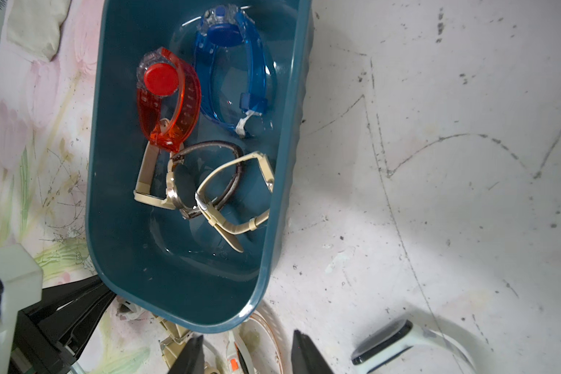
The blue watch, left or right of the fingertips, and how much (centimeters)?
1.4 centimetres left
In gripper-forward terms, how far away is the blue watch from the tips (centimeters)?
15.7 centimetres
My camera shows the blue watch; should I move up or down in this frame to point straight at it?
up
